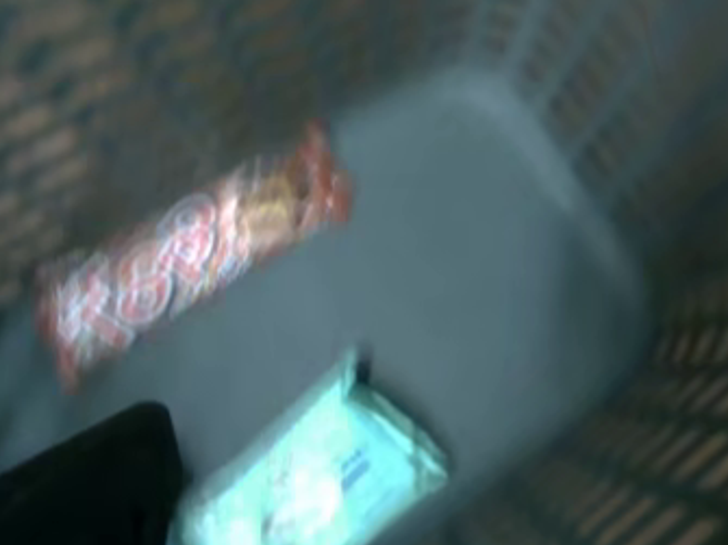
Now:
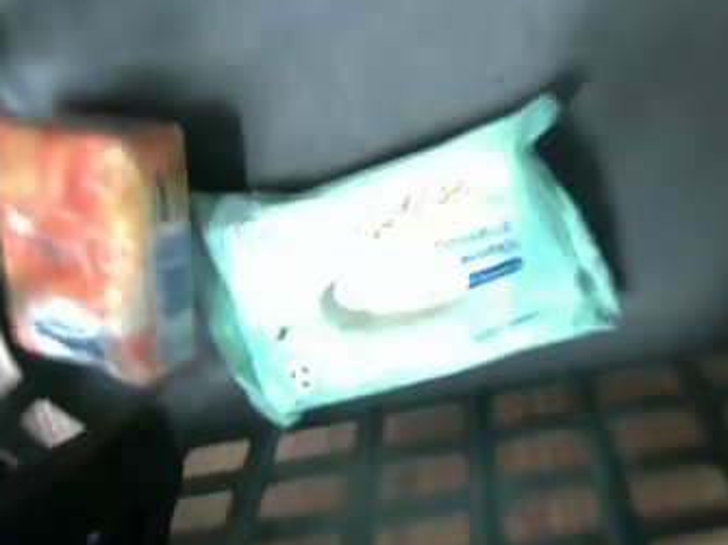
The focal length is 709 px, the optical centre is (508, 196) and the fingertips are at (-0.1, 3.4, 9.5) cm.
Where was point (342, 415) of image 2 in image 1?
out of view
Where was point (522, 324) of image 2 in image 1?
[385, 501]
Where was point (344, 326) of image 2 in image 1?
out of view
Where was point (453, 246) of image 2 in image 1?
[324, 471]
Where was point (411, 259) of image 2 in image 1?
[303, 491]
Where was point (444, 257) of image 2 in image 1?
[322, 479]
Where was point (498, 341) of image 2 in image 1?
[374, 518]
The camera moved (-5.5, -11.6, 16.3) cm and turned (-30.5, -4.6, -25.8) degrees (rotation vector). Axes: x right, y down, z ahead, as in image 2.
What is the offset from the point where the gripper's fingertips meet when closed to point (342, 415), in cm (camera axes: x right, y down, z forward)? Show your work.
Match in image 1: out of view, so can't triangulate
Depth ~ 24.0 cm
Right of the camera = (x - centre x) * depth / focal length = (342 - 508) * 24.0 / 709 = -5.6 cm
Down from the camera = (y - centre y) * depth / focal length = (415 - 196) * 24.0 / 709 = 7.4 cm
From the fingertips = (right, down, depth) - fingertips = (-5.6, 7.4, 24.0) - (-0.1, 3.4, 9.5) = (-5.5, 4.0, 14.5) cm
Between the fingers? no
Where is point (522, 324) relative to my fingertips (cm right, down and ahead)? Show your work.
Match in image 1: (385, 501)
Lens distortion: small
With the camera's turn undone = (385, 501) rotated by (30.5, 4.6, 25.8) degrees = (418, 52)
Parallax in y = 52 - 324 = -272 px
Pixels from centre = 52 - 196 = -144 px
Depth = (focal length * move down - pixels from centre * move ahead) / parallax = (709 * (-11.6) - (-144) * 16.3) / (-272) = (-8224.4 - (-2347.2)) / (-272) = -5877.2 / (-272) = 21.6 cm
Right of the camera = (x - centre x) * depth / focal length = (522 - 508) * 21.6 / 709 = 0.4 cm
Down from the camera = (y - centre y) * depth / focal length = (324 - 196) * 21.6 / 709 = 3.9 cm
From the fingertips = (right, down, depth) - fingertips = (0.4, 3.9, 21.6) - (-0.1, 3.4, 9.5) = (0.5, 0.5, 12.1) cm
Between the fingers? no
